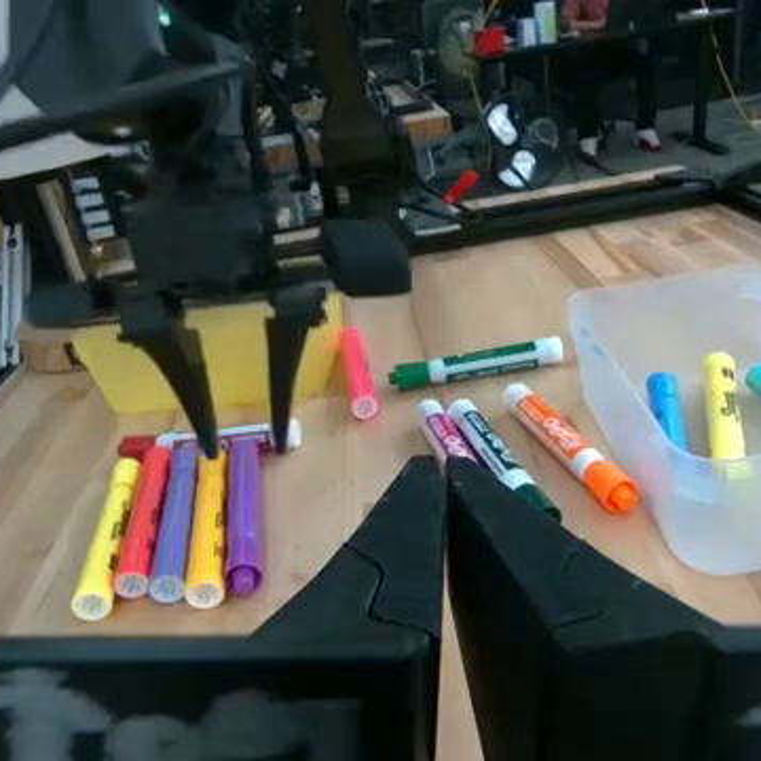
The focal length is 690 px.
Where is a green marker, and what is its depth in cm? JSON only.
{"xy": [510, 358], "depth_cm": 47.8}
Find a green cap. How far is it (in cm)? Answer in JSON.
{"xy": [406, 377], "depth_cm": 47.9}
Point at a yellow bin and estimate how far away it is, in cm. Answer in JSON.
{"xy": [125, 373], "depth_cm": 50.0}
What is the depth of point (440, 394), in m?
0.474
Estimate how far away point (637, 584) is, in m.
0.067
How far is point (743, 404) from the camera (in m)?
0.393
